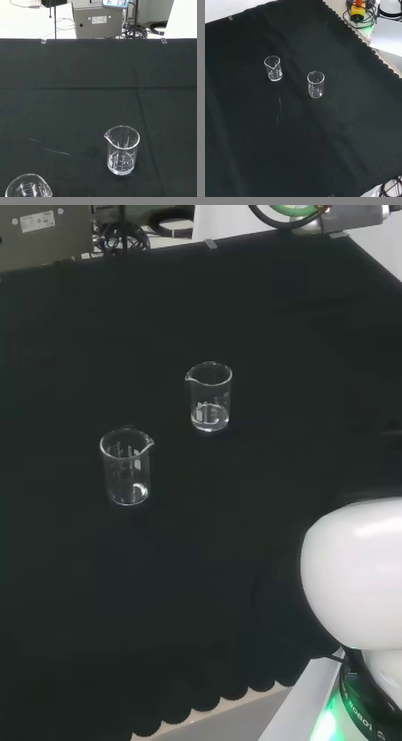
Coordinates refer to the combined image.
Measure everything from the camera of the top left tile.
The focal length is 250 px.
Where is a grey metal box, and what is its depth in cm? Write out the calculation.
Location: (96, 18)
Opposite edges: (74, 19), (122, 19)
Size in pixels = 122 - 74 = 48 px
Physical size: about 41.3 cm
Distance = focal length * physical size / size in pixels = 250 * 41.3 / 48 = 215.1 cm
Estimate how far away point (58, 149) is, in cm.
61.2
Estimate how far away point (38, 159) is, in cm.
58.8
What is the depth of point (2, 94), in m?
0.762
